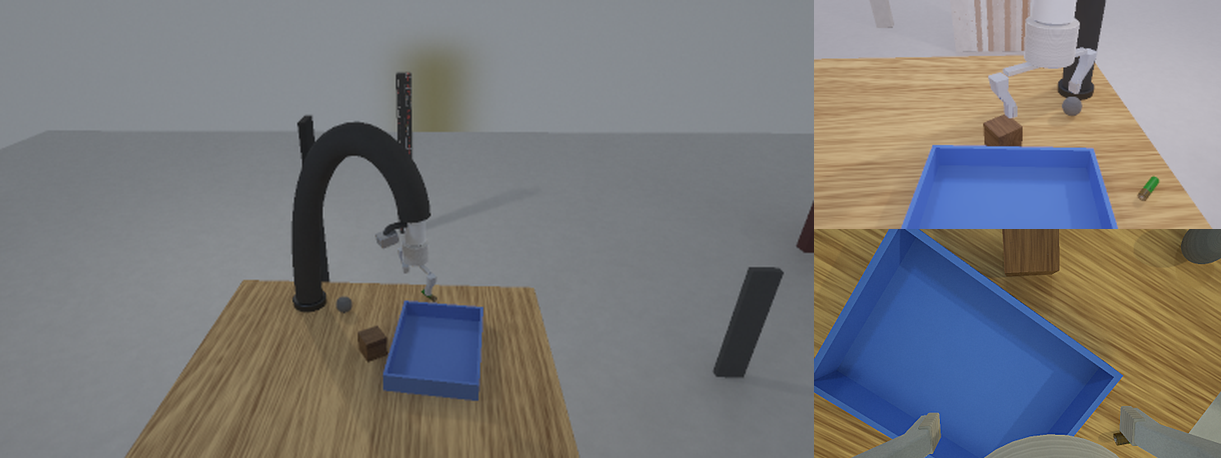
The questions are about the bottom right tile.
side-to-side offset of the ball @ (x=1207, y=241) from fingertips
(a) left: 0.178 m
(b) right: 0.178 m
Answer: b
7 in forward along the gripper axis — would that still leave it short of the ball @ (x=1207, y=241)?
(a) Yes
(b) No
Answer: b
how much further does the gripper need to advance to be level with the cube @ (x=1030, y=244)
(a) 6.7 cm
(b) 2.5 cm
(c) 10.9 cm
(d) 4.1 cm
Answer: c
